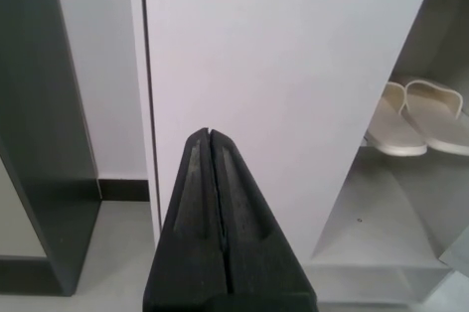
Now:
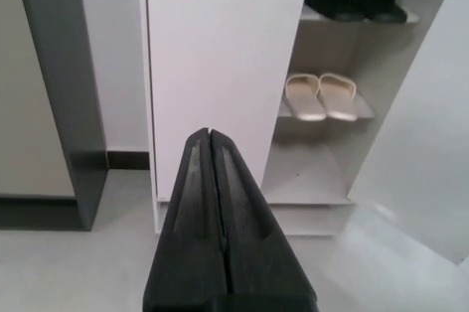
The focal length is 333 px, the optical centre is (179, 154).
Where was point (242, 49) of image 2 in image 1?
[311, 43]
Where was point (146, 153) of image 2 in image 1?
[145, 181]
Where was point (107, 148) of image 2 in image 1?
[99, 175]
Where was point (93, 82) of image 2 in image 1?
[74, 93]
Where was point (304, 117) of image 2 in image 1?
[393, 151]
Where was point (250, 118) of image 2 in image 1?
[311, 156]
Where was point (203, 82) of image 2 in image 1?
[237, 101]
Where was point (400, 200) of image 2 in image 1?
out of view
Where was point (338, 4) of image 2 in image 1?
out of view
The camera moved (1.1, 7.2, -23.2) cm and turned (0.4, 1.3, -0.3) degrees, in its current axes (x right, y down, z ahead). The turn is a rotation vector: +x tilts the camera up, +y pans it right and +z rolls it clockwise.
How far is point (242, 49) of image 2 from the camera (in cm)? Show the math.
In image 1: (311, 43)
Lens distortion: small
With the camera's turn undone = (311, 43) rotated by (-0.4, -1.3, 0.3) degrees = (303, 47)
Parallax in x = 303 - 242 = 61 px
Pixels from centre = 303 - 179 = 124 px
Depth = (focal length · move right - pixels from centre · move ahead) / parallax = (333 · 1.1 - 124 · (-23.2)) / 61 = (366.3 - (-2876.8)) / 61 = 3243.1 / 61 = 53.2 cm
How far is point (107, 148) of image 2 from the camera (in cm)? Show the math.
In image 1: (99, 175)
Lens distortion: small
With the camera's turn undone = (99, 175) rotated by (-0.4, -1.3, 0.3) degrees = (91, 177)
Parallax in y = 177 - 148 = 29 px
Pixels from centre = 177 - 154 = 23 px
Depth = (focal length · move down - pixels from centre · move ahead) / parallax = (333 · 7.2 - 23 · (-23.2)) / 29 = (2397.6 - (-533.6)) / 29 = 2931.2 / 29 = 101.1 cm
